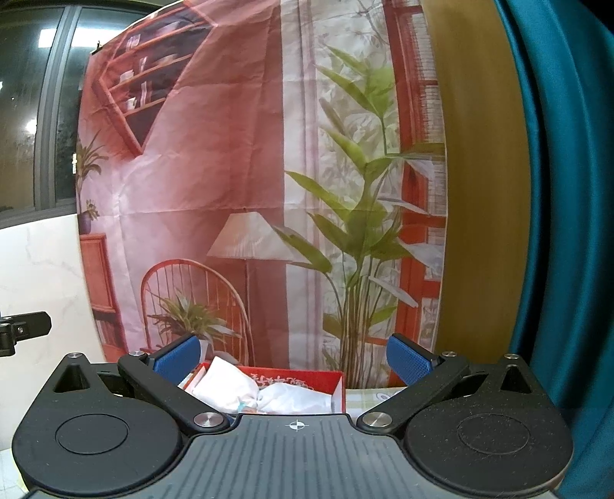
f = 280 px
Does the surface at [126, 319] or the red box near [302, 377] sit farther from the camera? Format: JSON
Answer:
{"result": "surface at [126, 319]"}
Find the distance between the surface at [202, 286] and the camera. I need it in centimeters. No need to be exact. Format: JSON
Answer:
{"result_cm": 82}
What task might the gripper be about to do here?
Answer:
It may be about to pick something from the open box in front of it, though the photo doesn't make the task certain.
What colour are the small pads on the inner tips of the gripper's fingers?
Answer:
The pads on the gripper's fingertips are blue.
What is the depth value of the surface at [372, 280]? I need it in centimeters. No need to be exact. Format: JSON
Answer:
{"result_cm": 69}
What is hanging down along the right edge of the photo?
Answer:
A curtain is hanging along the right edge.
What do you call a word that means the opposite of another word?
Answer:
A word that means the opposite of another is called an antonym.
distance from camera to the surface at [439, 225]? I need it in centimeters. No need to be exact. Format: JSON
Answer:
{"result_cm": 62}
